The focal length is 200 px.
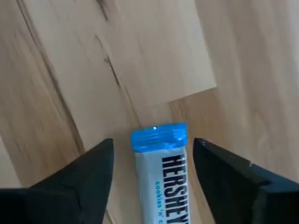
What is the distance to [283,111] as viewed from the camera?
132 millimetres

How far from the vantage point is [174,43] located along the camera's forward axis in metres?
0.120

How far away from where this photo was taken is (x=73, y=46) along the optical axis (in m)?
0.114

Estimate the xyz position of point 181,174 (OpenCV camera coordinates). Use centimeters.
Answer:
(1.8, 3.6, 11.7)

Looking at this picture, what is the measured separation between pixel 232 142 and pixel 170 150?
0.043 m

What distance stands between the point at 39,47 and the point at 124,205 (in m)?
0.108

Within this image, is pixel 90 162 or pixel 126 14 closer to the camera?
pixel 90 162

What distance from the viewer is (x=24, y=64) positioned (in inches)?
4.39

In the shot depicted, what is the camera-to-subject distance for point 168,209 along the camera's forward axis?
0.388 ft

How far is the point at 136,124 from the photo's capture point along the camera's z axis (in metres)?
0.122

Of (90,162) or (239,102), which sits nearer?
(90,162)

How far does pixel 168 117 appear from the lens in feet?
0.407

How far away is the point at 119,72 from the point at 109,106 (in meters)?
0.021

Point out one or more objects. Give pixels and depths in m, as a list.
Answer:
- slim blue-and-white wrapped candy bar (161, 171): 0.115 m

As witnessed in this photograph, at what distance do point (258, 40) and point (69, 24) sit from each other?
0.368 feet

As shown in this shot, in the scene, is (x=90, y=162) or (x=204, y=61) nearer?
(x=90, y=162)

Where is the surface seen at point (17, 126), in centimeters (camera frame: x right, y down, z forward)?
(-7.8, 0.8, 11.4)

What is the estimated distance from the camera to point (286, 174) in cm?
13.6
